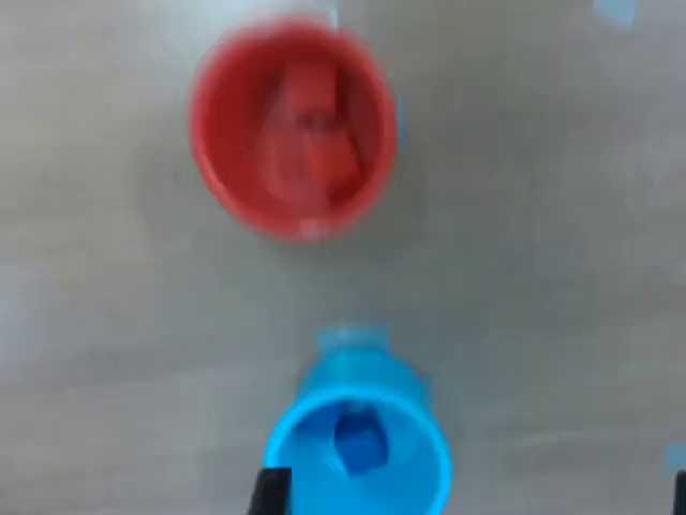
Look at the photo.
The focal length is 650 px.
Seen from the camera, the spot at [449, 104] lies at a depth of 36.4 centimetres.
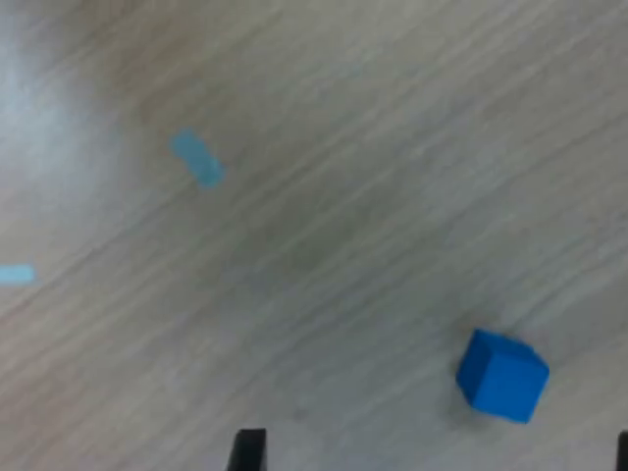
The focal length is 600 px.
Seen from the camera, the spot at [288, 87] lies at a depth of 23.7 centimetres.
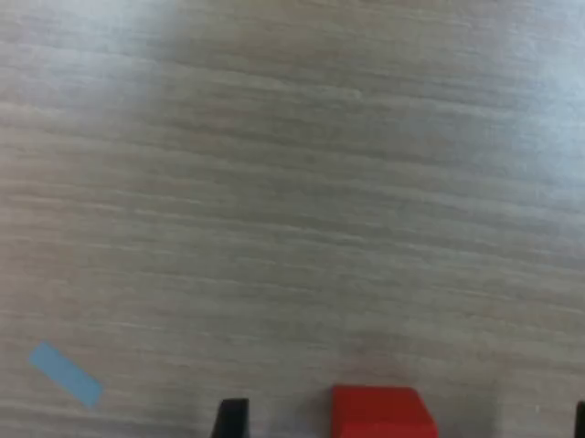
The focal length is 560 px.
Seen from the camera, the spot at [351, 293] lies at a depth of 16.6 centimetres.
